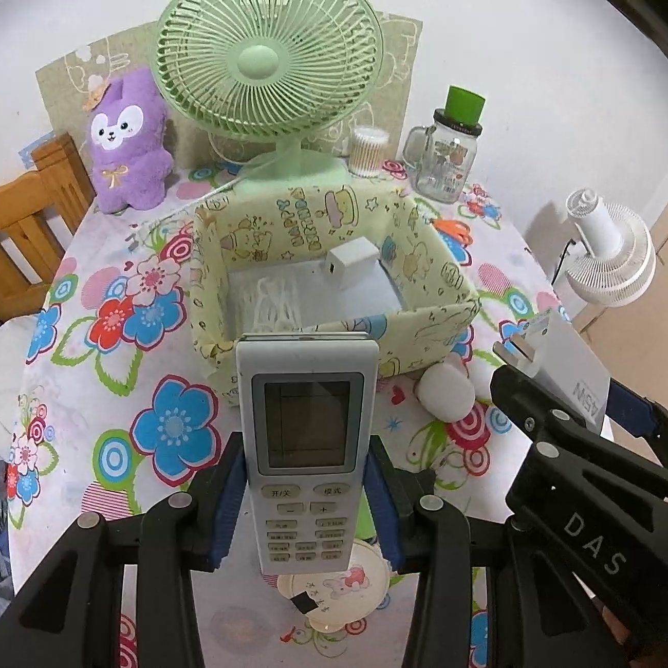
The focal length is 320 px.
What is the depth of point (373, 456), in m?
0.104
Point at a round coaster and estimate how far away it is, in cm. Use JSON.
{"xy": [345, 597], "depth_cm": 18.2}
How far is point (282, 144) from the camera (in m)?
0.346
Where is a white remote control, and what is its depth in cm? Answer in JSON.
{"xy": [305, 388], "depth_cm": 9.8}
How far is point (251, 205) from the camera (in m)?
0.249
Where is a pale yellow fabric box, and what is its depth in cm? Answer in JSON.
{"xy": [294, 223], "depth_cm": 27.5}
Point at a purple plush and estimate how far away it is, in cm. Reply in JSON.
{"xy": [131, 161], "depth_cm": 32.5}
